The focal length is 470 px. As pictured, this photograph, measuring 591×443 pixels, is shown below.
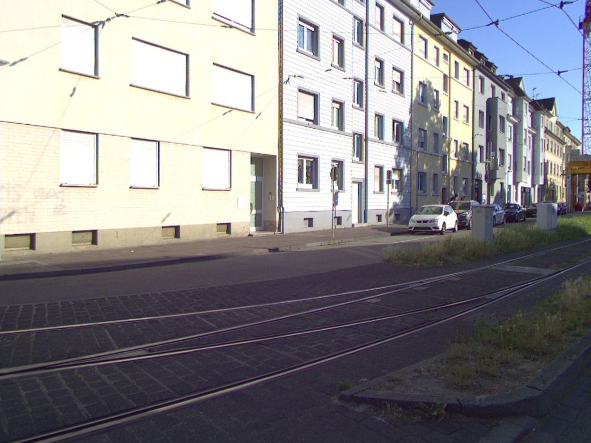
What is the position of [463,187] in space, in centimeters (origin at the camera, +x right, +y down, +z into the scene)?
(1404, -280, 4145)

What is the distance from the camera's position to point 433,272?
34.3ft

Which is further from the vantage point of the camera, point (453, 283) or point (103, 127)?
point (103, 127)

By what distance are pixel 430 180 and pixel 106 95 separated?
89.6 ft

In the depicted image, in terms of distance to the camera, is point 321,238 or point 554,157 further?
point 554,157

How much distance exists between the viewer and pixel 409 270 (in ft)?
34.1

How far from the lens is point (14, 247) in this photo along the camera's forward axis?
1141cm

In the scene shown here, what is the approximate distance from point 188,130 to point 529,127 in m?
54.2

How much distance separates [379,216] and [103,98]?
18921mm

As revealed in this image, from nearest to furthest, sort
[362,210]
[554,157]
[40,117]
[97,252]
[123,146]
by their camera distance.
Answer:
[40,117], [97,252], [123,146], [362,210], [554,157]

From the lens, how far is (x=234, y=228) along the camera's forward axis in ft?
59.0

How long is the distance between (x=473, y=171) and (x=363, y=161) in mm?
20947

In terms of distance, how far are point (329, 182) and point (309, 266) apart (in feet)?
41.4

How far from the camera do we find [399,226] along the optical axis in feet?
86.8

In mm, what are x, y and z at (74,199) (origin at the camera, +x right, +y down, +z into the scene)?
(-6092, -594, 12578)

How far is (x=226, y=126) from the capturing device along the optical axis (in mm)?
17463

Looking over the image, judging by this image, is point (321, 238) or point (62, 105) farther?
point (321, 238)

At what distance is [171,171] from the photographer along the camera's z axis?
15372mm

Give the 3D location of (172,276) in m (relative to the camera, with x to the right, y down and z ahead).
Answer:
(-2.51, 1.08, 9.51)

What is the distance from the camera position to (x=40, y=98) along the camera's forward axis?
11.7m

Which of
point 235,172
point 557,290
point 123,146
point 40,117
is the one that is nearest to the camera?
point 557,290

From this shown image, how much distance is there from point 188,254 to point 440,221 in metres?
14.9

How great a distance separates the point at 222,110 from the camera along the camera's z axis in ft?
56.5
